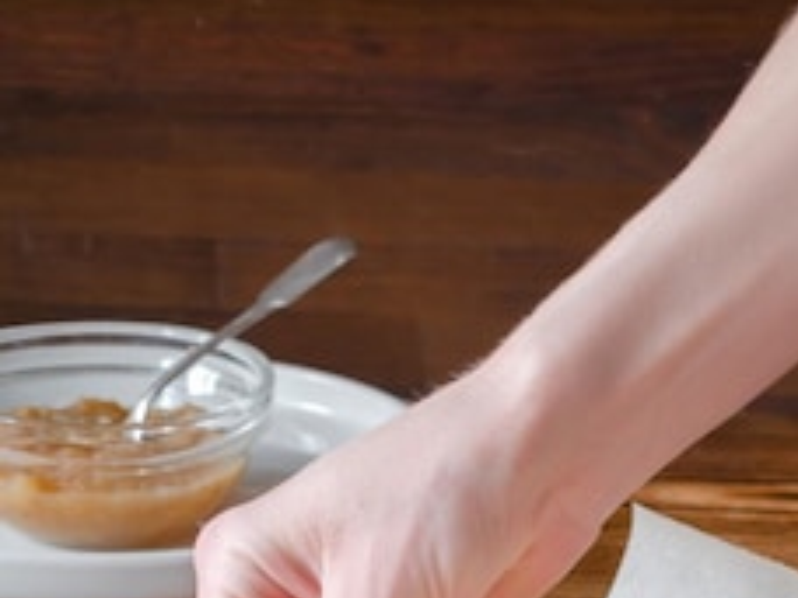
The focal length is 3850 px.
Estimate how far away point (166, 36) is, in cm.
165.9
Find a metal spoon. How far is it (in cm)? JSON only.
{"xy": [250, 316], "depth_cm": 119.6}
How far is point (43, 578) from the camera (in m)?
1.07
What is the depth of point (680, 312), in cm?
99.1
